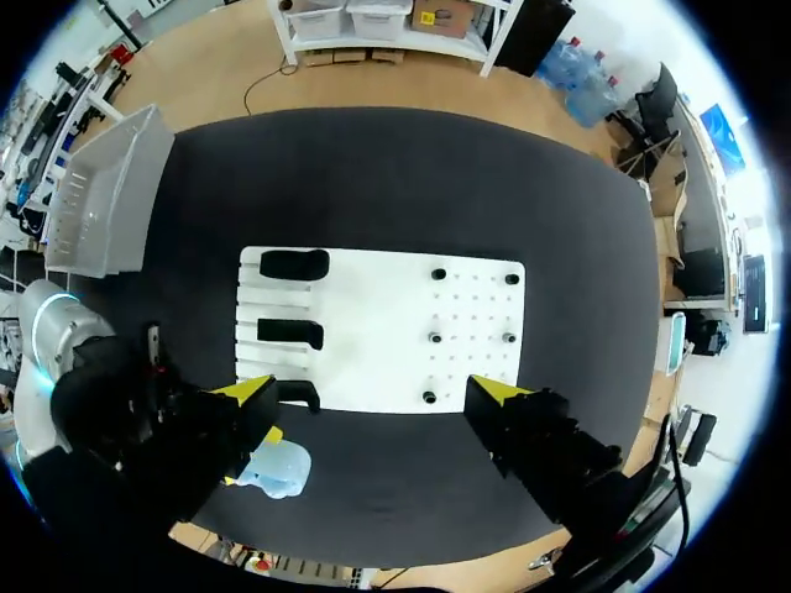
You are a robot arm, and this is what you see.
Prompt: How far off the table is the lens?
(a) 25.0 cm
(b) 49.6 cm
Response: a

